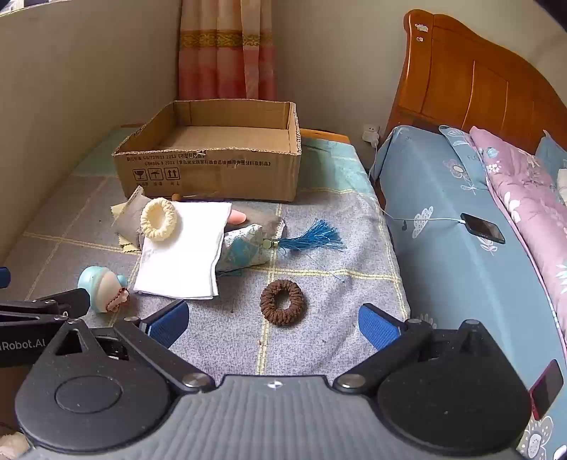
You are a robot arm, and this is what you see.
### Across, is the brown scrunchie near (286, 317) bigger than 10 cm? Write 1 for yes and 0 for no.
0

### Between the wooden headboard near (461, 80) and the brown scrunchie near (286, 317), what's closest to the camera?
the brown scrunchie

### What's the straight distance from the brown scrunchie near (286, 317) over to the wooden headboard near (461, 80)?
around 1317 mm

